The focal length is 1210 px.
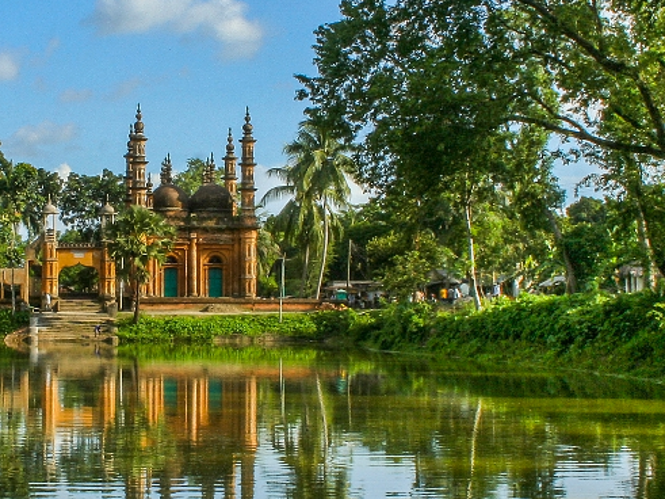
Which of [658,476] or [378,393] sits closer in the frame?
[658,476]

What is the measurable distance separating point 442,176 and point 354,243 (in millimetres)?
57142

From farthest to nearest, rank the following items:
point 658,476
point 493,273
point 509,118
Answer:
point 493,273 > point 509,118 > point 658,476

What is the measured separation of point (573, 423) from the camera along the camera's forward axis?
16918 mm

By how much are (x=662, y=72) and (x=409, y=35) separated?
15.1ft

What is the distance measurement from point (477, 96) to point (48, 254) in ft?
133

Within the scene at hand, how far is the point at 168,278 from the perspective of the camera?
64.6 metres

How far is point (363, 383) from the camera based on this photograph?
84.8 ft

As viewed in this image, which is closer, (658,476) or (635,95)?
(658,476)

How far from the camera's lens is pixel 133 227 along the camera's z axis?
54.1 meters

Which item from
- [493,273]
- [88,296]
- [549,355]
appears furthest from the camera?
[88,296]

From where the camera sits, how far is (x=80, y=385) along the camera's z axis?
24905mm

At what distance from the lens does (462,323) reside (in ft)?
132

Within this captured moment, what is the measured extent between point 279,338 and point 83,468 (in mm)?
40451

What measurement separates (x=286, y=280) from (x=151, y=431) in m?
63.6

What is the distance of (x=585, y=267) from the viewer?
43723 millimetres

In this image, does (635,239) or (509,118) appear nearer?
(509,118)

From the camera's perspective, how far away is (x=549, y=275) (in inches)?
2209

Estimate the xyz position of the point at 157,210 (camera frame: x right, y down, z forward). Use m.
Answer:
(-9.31, -2.06, 63.82)

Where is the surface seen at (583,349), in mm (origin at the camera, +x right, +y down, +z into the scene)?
(5944, 2389, 30037)

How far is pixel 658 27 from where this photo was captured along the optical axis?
21.1 metres

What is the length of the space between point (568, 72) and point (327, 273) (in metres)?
58.4

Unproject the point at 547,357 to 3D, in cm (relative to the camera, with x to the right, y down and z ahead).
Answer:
(537, 272, 3148)
